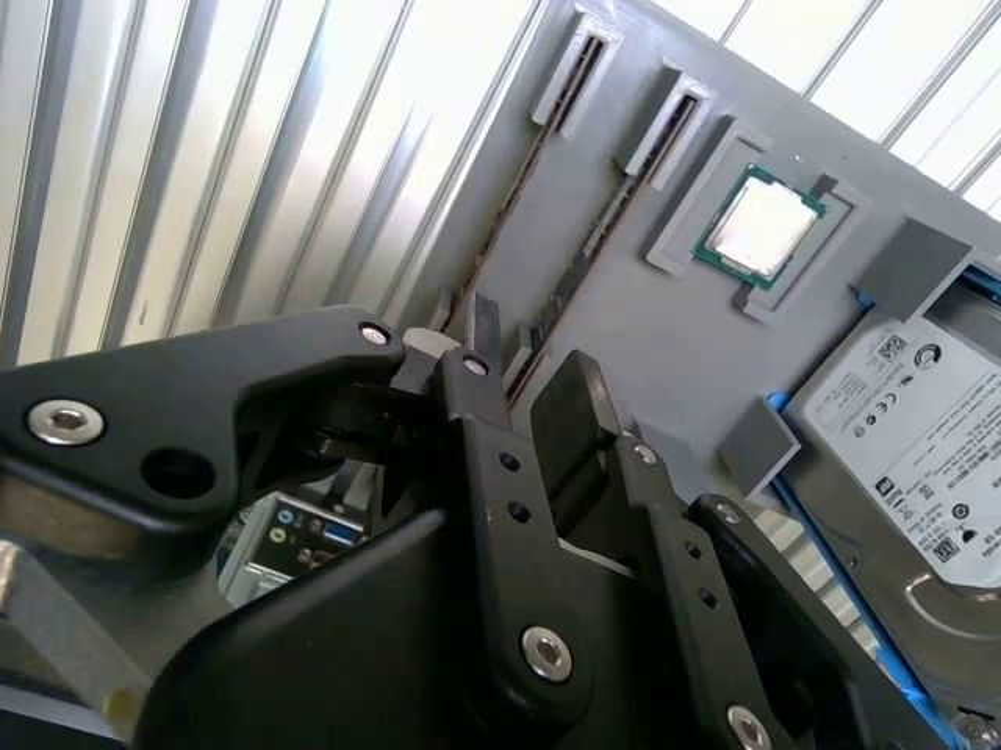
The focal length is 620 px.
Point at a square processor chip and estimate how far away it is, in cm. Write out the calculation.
Position in the image: (767, 219)
Endpoints: (732, 273), (789, 187)
Size in pixels = sqrt((789 - 732)^2 + (273 - 187)^2) = 103 px
Real size ≈ 3.6 cm
Distance from the camera = focal length * real size / size in pixels = 620 * 3.6 / 103 = 21.7 cm
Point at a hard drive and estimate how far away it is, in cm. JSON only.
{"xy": [923, 424], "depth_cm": 21.3}
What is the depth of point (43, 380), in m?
0.063
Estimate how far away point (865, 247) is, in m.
0.247
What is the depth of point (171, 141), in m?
0.231
